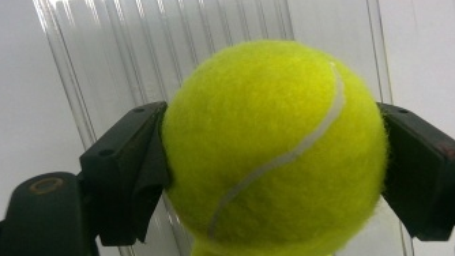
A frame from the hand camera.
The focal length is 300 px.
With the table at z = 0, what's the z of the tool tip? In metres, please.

The drop is 0.059 metres.

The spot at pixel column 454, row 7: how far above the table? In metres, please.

Its height is 0.000 metres.

